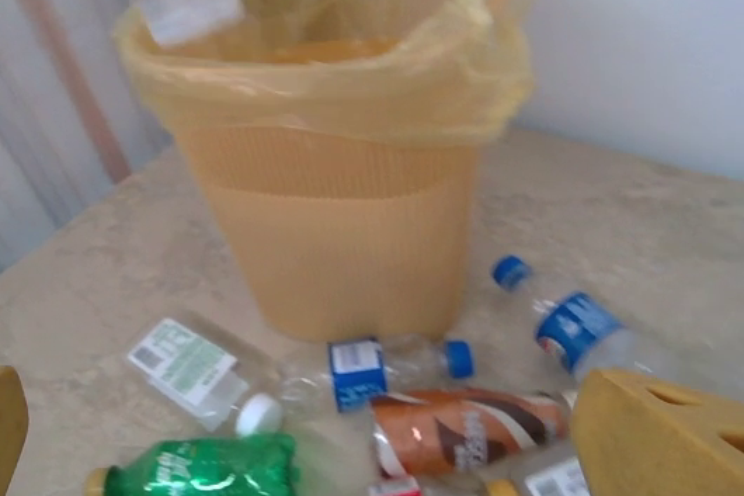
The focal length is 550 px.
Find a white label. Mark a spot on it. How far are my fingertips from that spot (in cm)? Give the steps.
Where the fingertips would meet: at (298, 394), depth ≈ 9.4 cm
White label: at (177, 359), depth ≈ 48.8 cm
Forward = object depth − fingertip depth = 48.8 − 9.4 = 39.4 cm
Right of the fingertips ≈ -10.4 cm
Down from the fingertips ≈ 11.1 cm
Total distance = √(forward² + right² + down²) = √(39.4² + (-10.4)² + 11.1²) = 42.2 cm
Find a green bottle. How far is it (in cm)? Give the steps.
Position in the image: (190, 485)
Edges: (86, 492), (298, 476)
Apparent size = √((298 − 86)² + (492 − 476)²) = 213 px
True size ≈ 15.8 cm
Distance = focal length × true size / apparent size = 550 × 15.8 / 213 = 40.8 cm
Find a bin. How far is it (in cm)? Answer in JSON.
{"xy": [333, 120], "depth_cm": 31.1}
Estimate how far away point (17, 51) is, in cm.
69.0
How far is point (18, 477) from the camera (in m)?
0.476
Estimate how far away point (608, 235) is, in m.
0.551
